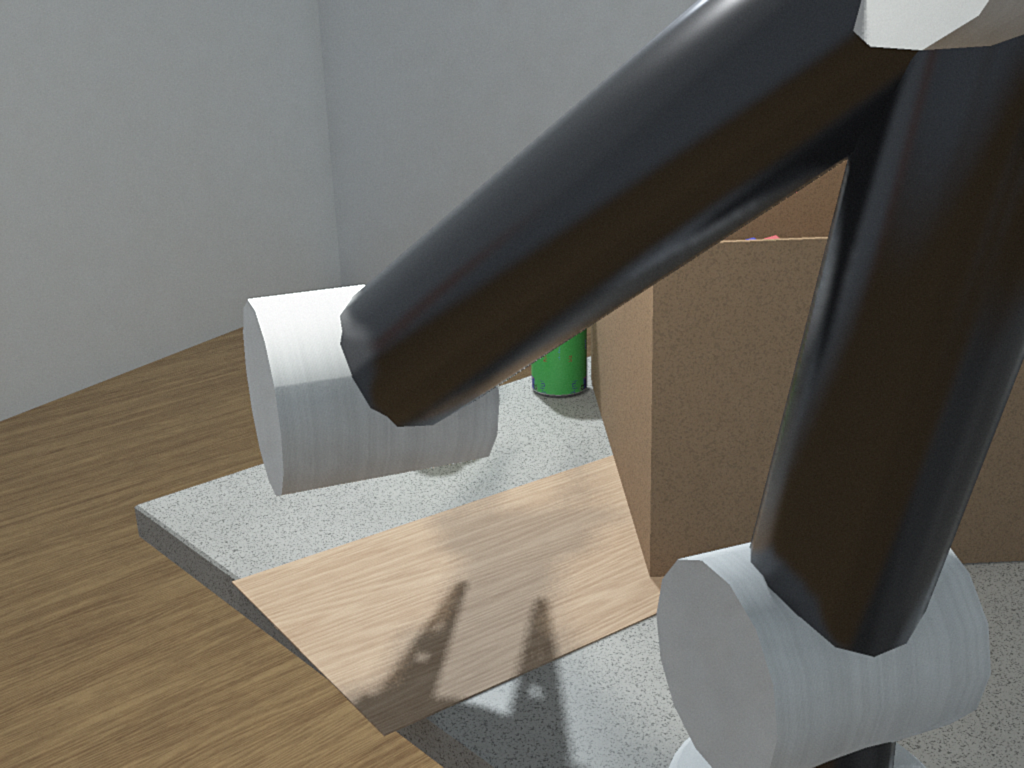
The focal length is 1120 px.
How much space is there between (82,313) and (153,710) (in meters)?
1.98

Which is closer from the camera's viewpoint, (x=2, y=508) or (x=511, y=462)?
(x=511, y=462)

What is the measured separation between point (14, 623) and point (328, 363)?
2.14 meters

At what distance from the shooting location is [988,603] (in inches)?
27.09

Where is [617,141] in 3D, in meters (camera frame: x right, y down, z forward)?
(0.035, -0.079, 0.367)

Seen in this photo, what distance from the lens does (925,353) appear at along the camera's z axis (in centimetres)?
34.4

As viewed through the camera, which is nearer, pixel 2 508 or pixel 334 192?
pixel 2 508

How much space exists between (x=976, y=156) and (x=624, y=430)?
53.5 cm

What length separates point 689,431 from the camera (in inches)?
27.37

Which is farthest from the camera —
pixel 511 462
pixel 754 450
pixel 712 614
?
pixel 511 462

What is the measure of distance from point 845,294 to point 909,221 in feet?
0.11

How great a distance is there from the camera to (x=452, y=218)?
43.7cm

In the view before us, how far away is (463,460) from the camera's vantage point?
526 mm

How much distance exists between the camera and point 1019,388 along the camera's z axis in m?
0.69

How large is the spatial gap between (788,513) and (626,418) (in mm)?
416

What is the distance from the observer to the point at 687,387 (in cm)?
68.5

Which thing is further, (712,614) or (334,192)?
(334,192)

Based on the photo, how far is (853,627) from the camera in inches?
16.12

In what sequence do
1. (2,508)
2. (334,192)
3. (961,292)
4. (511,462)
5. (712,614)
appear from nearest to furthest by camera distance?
(961,292) → (712,614) → (511,462) → (2,508) → (334,192)

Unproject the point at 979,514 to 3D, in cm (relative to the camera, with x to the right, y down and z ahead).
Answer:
(30.1, 8.4, 72.1)

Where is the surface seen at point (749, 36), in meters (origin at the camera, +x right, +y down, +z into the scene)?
(0.070, -0.102, 0.329)

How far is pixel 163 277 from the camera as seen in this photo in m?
3.95

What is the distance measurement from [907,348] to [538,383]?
714 mm
